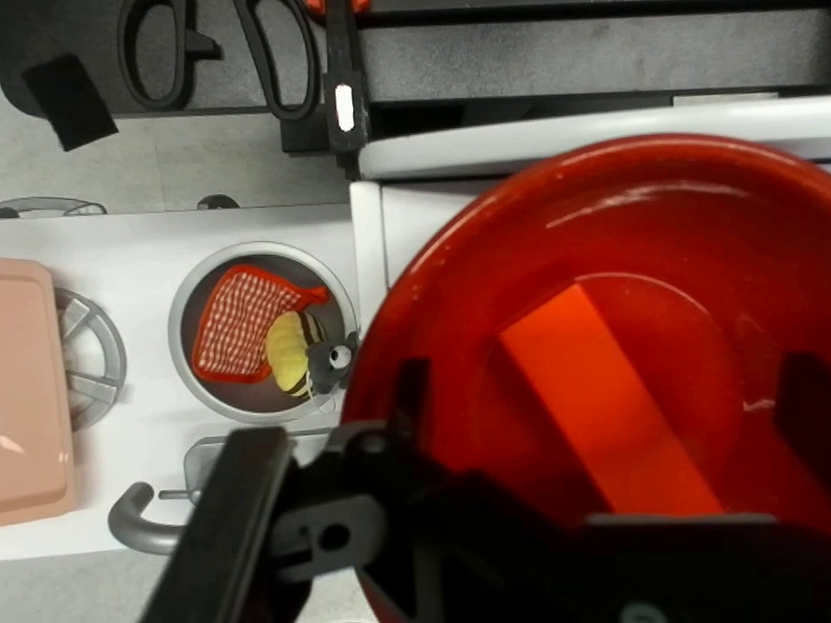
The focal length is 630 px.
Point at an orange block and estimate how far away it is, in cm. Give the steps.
Position in the image: (561, 344)
Endpoints: (572, 447), (650, 396)
Size in pixels = √((650 − 572)² + (447 − 396)²) = 93 px
True size ≈ 2.8 cm
Depth = focal length × true size ÷ size in pixels = 630 × 2.8 ÷ 93 = 19.0 cm
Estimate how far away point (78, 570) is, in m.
1.03
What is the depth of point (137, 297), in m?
0.55
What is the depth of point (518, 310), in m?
0.18
